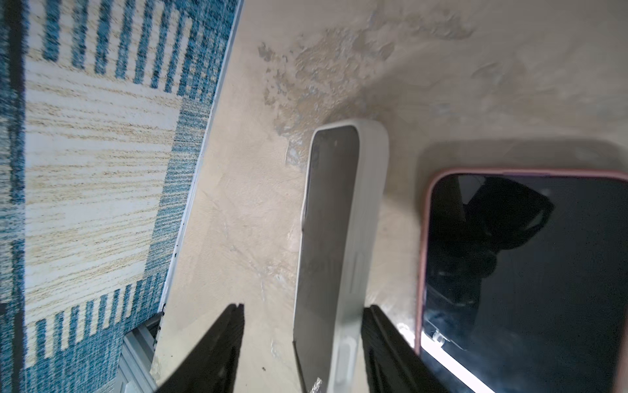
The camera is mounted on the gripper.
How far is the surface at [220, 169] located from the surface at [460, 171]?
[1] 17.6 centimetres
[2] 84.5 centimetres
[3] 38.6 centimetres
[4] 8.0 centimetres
[1]

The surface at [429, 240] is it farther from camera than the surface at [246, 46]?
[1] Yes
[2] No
[2]

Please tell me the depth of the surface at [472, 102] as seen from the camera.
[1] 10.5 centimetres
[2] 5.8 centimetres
[1]

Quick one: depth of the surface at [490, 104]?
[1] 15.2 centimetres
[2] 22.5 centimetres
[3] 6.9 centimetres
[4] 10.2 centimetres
[4]

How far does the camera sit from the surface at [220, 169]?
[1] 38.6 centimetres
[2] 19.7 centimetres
[2]

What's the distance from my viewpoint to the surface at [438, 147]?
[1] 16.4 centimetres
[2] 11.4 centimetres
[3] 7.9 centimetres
[2]

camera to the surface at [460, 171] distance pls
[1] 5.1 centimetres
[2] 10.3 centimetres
[2]

